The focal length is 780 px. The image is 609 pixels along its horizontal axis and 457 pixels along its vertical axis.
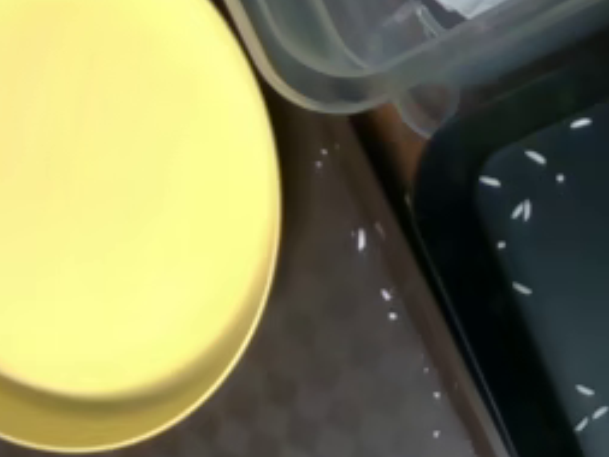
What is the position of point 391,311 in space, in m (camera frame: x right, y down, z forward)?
(0.029, 0.028, 0.258)

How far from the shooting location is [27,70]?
11.98 inches

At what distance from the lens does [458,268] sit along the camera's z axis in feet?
0.808

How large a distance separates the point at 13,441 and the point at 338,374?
0.145 meters

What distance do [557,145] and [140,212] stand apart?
0.148 m

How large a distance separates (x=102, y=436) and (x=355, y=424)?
0.319 feet

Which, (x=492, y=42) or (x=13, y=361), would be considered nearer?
(x=492, y=42)

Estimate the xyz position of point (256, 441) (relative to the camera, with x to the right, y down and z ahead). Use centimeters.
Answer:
(-1.7, 7.7, 28.2)

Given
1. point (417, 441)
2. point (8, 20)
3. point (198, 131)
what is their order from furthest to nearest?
point (8, 20)
point (198, 131)
point (417, 441)

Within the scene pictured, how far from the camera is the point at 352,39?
0.241m

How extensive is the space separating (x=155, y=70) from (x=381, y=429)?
0.146 m

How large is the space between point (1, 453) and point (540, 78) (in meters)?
0.256

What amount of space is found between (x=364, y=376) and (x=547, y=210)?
8.3cm

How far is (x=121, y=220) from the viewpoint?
29.5 centimetres

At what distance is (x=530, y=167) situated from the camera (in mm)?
237

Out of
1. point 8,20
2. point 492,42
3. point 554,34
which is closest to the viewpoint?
point 492,42

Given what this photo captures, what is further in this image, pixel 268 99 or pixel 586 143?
pixel 268 99

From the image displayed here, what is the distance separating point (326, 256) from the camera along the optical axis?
266 mm

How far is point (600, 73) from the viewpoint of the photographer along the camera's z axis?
226mm

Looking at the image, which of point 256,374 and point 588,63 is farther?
point 256,374

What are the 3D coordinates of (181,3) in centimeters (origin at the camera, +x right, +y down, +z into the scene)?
(-3.9, -7.3, 27.2)

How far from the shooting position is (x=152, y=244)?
0.290 meters

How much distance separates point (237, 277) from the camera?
278mm
